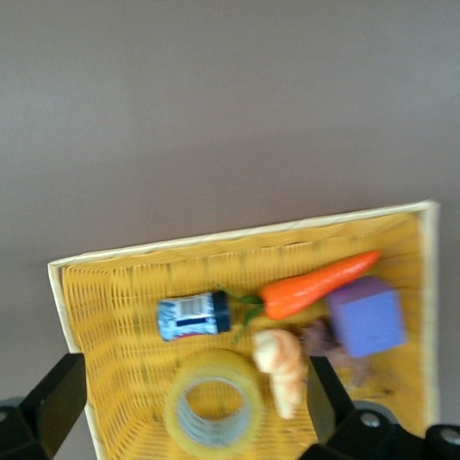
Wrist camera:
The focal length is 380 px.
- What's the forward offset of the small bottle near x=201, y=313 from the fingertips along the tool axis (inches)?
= 9.3
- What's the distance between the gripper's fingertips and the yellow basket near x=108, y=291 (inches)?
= 11.9
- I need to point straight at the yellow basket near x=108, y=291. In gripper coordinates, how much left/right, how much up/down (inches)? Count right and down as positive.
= (-4.8, 1.9)
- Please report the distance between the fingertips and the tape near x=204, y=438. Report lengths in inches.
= 12.8
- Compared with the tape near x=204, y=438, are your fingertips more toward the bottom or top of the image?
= top
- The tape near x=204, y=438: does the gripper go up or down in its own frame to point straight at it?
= down
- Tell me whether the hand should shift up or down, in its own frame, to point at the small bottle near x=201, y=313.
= down
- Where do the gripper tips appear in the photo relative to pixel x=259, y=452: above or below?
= above
